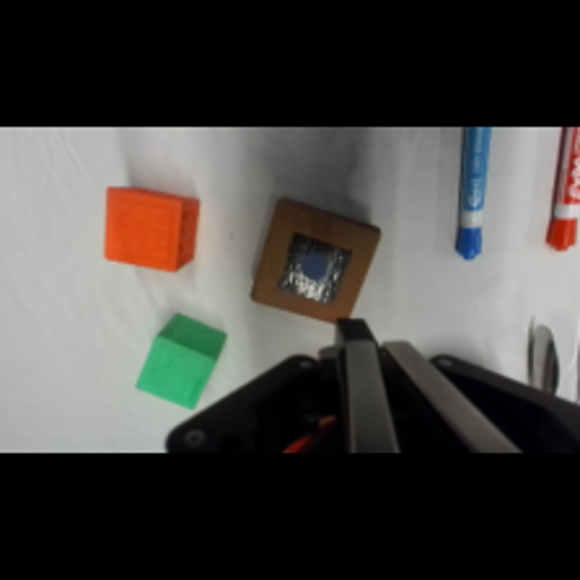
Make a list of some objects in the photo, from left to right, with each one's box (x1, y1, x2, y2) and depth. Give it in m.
- orange cube: [106, 189, 199, 272], 0.242 m
- green cube: [137, 316, 228, 409], 0.273 m
- brown square block: [251, 199, 381, 324], 0.264 m
- silver metal object: [280, 233, 352, 306], 0.270 m
- blue marker: [456, 127, 492, 262], 0.260 m
- silver metal object: [528, 326, 559, 396], 0.324 m

